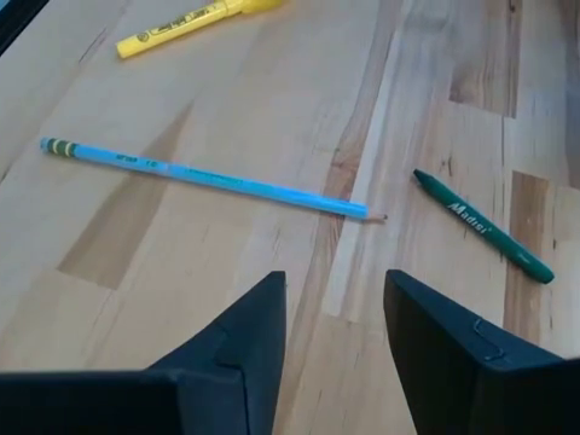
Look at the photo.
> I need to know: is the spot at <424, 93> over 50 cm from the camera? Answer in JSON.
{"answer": false}
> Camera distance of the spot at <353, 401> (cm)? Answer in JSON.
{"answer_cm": 16.9}
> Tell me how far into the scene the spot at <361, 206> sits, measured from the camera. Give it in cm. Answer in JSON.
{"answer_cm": 20.4}
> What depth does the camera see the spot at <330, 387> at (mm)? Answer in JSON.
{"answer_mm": 171}
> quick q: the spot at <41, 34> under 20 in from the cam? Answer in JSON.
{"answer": true}
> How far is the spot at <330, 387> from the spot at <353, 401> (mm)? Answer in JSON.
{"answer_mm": 11}
